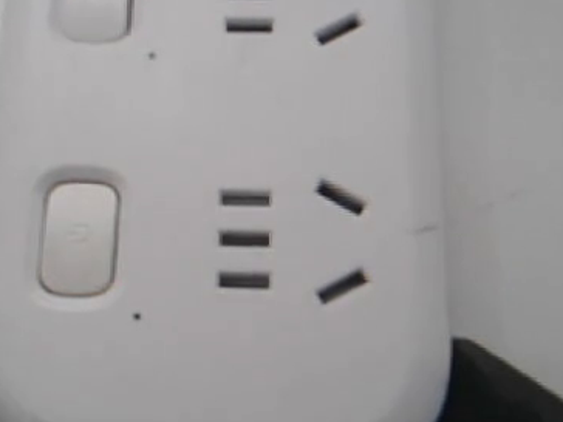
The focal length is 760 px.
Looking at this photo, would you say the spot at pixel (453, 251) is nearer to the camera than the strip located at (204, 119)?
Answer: nope
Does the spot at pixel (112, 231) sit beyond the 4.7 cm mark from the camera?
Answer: yep
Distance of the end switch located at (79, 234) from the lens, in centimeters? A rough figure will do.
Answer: The depth of the end switch located at (79, 234) is 10 cm.
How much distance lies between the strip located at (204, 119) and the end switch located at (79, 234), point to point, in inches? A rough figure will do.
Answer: The distance of the strip located at (204, 119) from the end switch located at (79, 234) is about 1 in.
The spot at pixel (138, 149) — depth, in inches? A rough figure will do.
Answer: The depth of the spot at pixel (138, 149) is 4 in.
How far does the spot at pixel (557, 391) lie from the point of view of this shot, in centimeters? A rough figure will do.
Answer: From the viewpoint of this photo, the spot at pixel (557, 391) is 14 cm away.
